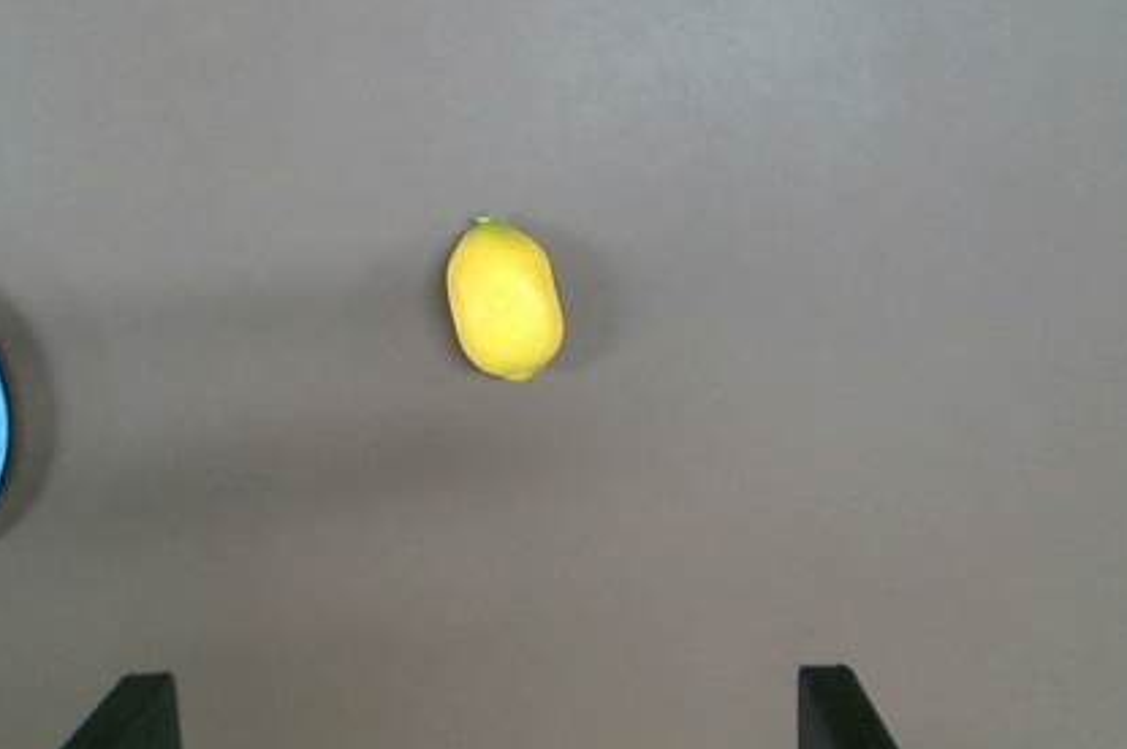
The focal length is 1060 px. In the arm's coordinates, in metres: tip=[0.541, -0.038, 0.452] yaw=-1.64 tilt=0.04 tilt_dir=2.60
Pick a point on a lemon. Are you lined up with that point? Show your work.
Lemon: pixel (506, 302)
Going straight down, the gripper lands at: (545, 301)
Error right in the image ≈ -0.020 m
Error up in the image ≈ 0.001 m
Image right, in the arm's axes = (cos(yaw), sin(yaw)) = (cos(-1.64), sin(-1.64)) = (-0.069, -0.998)
Image up, in the arm's axes = (-sin(yaw), cos(yaw)) = (0.998, -0.069)
Move = error right × image right + error up × image up = -0.020 × (-0.069, -0.998) + 0.001 × (0.998, -0.069) = (0.002, 0.020) m
Goal = tip + move = (0.541, -0.038) + (0.002, 0.020) = (0.543, -0.018) m
Distance to move = √(0.002² + 0.020²) = 0.02010 m
Lined up (within 0.02 m)? 0.02010 ≥ 0.02, so no
